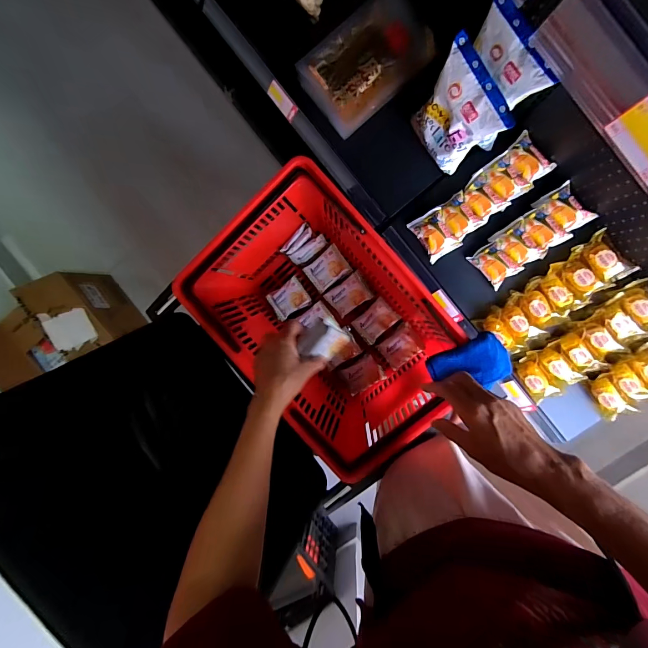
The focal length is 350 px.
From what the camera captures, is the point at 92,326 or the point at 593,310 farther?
the point at 92,326

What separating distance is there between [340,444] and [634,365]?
0.709m

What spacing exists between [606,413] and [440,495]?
2.021 feet

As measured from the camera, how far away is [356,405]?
2.645ft

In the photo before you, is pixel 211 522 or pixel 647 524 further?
pixel 211 522

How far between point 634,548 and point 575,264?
2.184 ft

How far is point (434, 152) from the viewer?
75.3cm

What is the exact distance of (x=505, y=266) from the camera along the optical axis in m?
0.788

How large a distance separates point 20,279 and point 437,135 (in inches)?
71.03

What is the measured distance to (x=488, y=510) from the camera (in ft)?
1.498

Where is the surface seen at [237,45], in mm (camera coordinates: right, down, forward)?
(-205, -659, 816)

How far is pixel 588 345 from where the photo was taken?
2.601 feet

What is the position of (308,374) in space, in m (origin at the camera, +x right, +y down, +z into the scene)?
(-0.023, 0.075, 0.510)

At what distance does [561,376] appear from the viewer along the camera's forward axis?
80.9 cm

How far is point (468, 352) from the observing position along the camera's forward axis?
1.855 feet

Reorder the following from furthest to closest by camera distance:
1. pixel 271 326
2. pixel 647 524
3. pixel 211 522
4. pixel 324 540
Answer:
pixel 324 540
pixel 271 326
pixel 211 522
pixel 647 524

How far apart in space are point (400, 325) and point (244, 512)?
21.45 inches

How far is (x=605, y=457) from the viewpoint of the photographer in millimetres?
1354

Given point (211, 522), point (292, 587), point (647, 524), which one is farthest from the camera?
point (292, 587)

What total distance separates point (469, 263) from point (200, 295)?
623 millimetres

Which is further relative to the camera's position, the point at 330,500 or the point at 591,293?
the point at 591,293

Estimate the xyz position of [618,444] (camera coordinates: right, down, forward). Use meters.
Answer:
(1.122, 0.457, 1.314)

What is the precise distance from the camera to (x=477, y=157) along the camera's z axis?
31.53 inches
